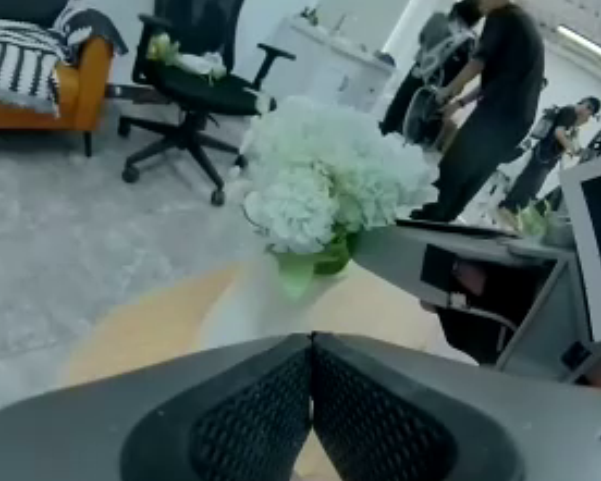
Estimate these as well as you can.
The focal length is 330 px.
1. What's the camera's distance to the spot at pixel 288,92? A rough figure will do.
211 centimeters
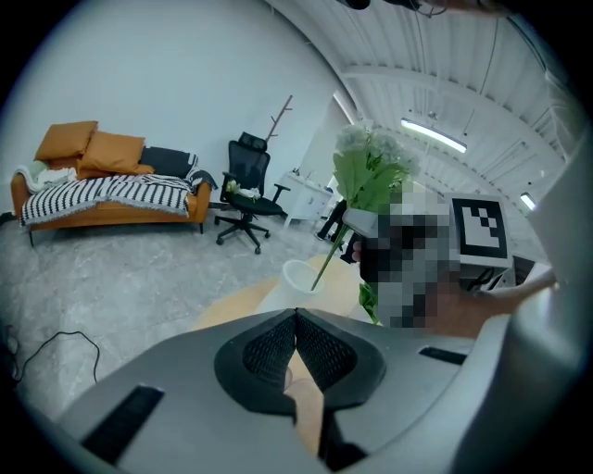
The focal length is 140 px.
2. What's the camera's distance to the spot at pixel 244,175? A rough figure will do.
141 centimeters
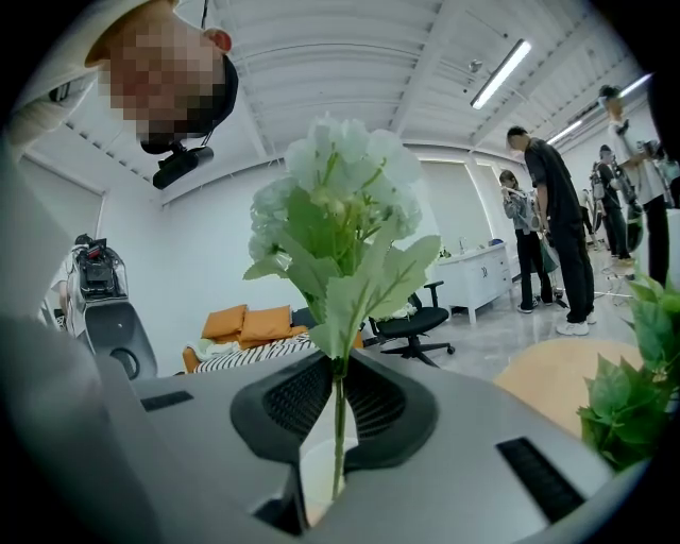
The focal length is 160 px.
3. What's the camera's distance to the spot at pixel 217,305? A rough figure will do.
172 centimeters
